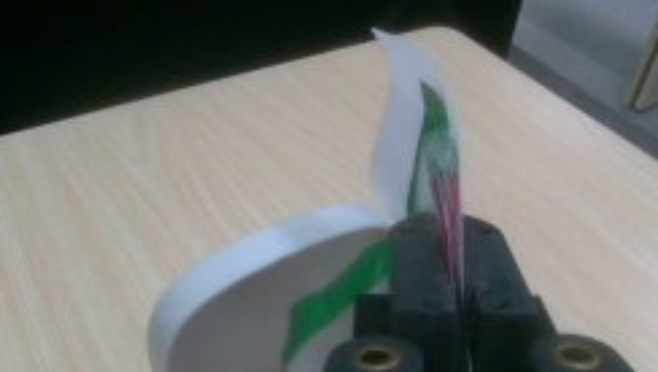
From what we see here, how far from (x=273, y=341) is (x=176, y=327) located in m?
0.03

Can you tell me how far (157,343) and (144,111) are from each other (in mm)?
388

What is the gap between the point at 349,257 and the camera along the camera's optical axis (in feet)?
0.47

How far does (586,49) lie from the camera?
209.8 centimetres

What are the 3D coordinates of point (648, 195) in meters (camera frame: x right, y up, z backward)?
(0.254, -0.007, -0.443)

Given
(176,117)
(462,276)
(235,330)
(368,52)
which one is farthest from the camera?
(368,52)

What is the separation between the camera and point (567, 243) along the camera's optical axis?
0.40m

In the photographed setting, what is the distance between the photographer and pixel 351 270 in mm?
147

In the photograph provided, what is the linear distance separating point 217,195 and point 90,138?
0.12m

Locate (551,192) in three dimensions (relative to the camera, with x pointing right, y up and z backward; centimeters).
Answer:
(17.2, -0.5, -44.0)

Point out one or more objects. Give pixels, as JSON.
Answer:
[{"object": "wet-wipe packet", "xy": [427, 155]}]

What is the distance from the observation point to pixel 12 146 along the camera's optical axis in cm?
45.5

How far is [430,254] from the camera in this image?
9.8cm

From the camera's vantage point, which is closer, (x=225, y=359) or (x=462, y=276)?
(x=462, y=276)

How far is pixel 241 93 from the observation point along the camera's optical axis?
0.52 meters

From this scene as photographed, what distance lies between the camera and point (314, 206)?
415 millimetres

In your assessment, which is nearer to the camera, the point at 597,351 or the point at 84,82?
the point at 597,351

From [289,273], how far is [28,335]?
25.3cm
